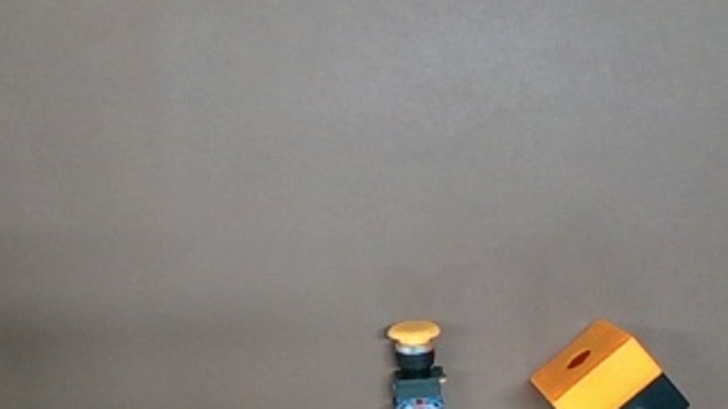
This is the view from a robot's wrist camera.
is the orange block at <604, 369> over 4.2 centimetres wide
Reply YES or NO. Answer: YES
If I'm looking through this camera, how far away is the orange block at <604, 369>? Answer: 59.2 centimetres
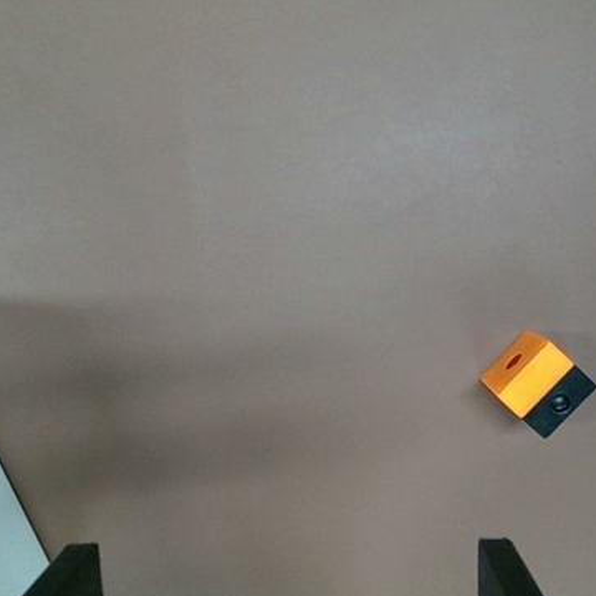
is the block at <538, 383> over 10 centimetres wide
Reply YES or NO. Answer: NO
If I'm looking through this camera, how far away is the block at <538, 383>? Answer: 59.3 centimetres
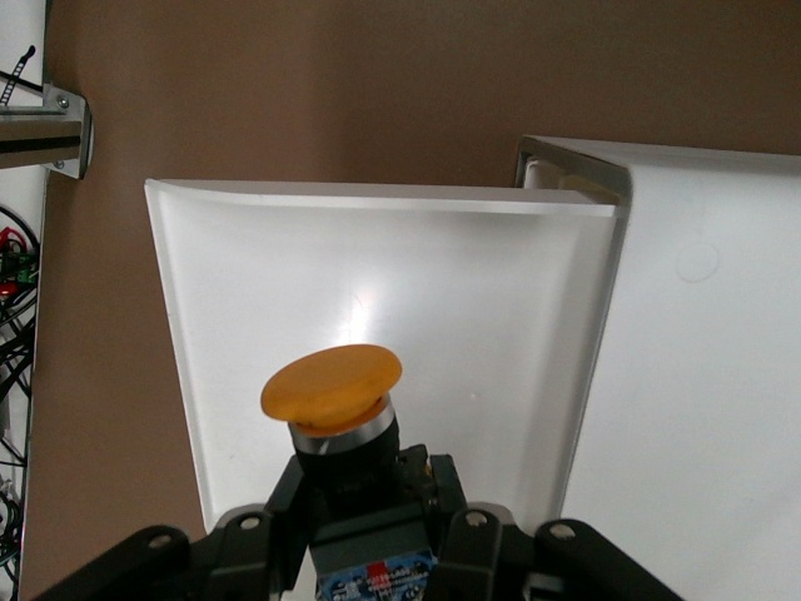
If I'm looking through this camera, how far away is the round orange-yellow push-button at <332, 387>? Answer: 12.7 centimetres
